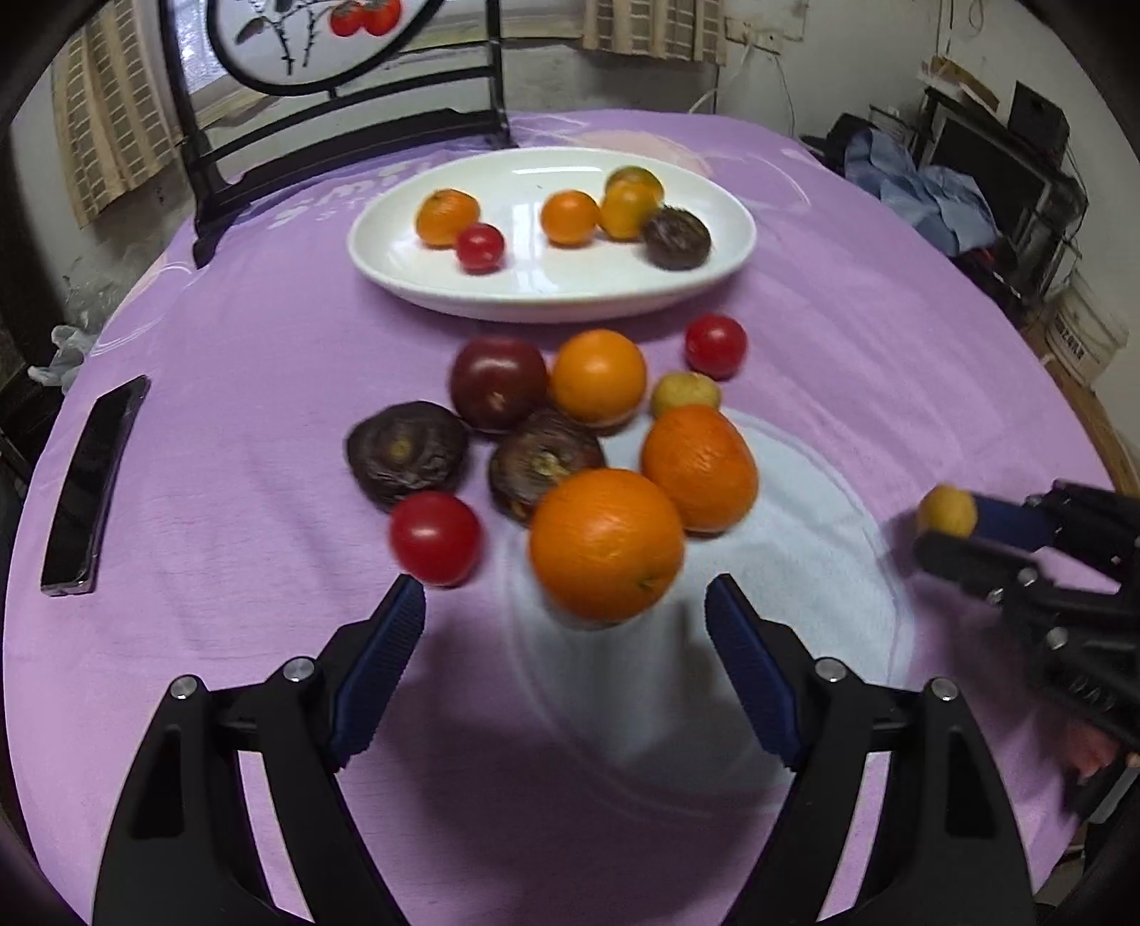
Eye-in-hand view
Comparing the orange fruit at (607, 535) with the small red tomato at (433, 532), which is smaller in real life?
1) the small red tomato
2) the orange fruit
1
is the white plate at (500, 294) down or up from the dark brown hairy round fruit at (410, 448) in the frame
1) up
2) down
1
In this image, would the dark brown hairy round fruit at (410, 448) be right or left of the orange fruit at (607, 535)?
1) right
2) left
2
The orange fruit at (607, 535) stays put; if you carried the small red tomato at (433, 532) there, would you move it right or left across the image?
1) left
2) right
2
